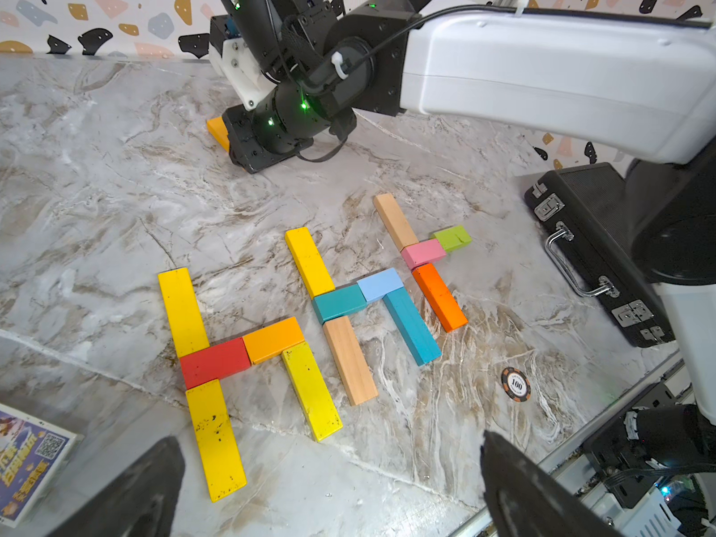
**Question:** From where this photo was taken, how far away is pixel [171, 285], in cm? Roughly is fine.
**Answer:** 30 cm

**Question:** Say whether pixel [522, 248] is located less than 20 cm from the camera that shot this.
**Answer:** No

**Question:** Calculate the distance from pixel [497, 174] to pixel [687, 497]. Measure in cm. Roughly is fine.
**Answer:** 50 cm

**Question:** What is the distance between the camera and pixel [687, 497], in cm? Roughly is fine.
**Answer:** 40 cm

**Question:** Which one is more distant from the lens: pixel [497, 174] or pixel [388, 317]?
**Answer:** Pixel [497, 174]

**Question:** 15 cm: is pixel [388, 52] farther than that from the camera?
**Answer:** Yes

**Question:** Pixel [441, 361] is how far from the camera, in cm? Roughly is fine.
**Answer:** 38 cm

